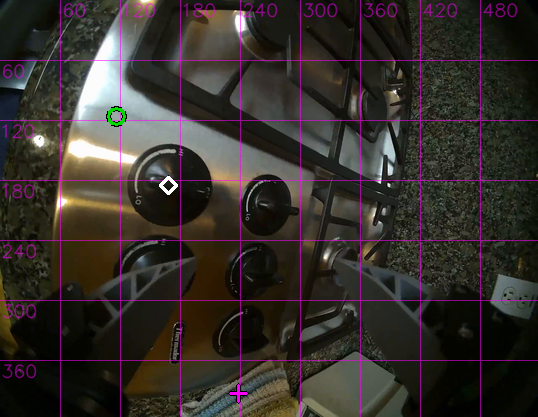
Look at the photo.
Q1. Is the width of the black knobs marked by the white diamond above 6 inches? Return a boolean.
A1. False

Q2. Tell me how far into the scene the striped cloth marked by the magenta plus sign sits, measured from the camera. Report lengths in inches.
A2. 8.3 inches.

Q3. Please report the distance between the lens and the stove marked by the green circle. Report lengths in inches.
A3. 5.4 inches.

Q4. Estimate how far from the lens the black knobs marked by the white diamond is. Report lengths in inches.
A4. 5.6 inches.

